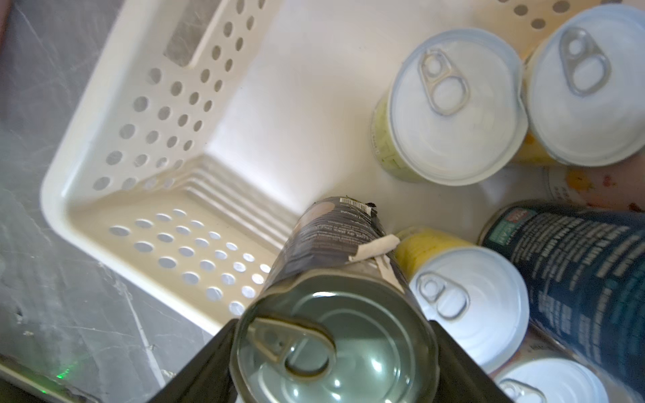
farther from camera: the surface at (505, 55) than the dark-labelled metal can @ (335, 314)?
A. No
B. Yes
B

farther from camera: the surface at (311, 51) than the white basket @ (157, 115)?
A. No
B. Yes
B

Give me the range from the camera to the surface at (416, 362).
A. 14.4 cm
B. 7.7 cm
B

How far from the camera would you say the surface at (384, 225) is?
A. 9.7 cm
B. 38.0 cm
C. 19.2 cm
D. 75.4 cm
C

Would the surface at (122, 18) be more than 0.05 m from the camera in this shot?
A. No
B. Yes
B

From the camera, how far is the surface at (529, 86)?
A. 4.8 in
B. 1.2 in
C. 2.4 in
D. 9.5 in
A

